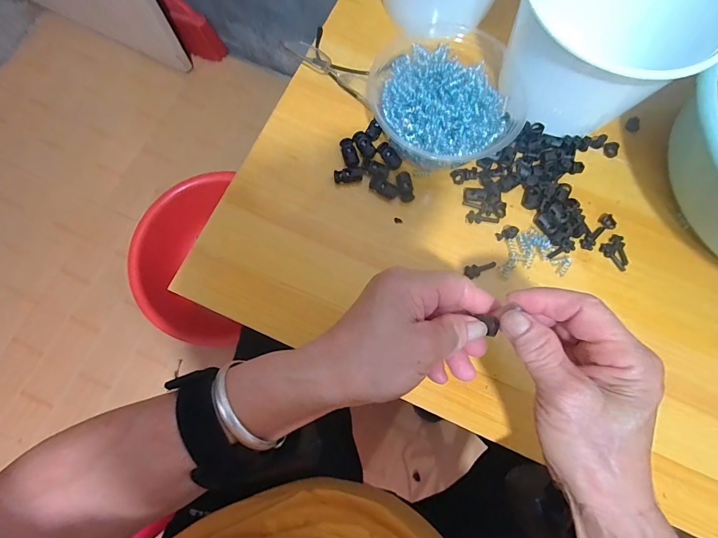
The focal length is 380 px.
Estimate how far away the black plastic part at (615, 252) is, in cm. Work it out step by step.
Opposite edges: (600, 243), (626, 270)
True size ≈ 3.4 cm
Apparent size = √((626 − 600)² + (270 − 243)²) = 37 px
Distance = focal length × true size ÷ apparent size = 380 × 3.4 ÷ 37 = 34.9 cm
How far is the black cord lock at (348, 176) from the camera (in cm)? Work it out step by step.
Opposite edges: (333, 176), (363, 174)
True size ≈ 2.9 cm
Apparent size = √((363 − 333)² + (176 − 174)²) = 30 px
Distance = focal length × true size ÷ apparent size = 380 × 2.9 ÷ 30 = 36.7 cm
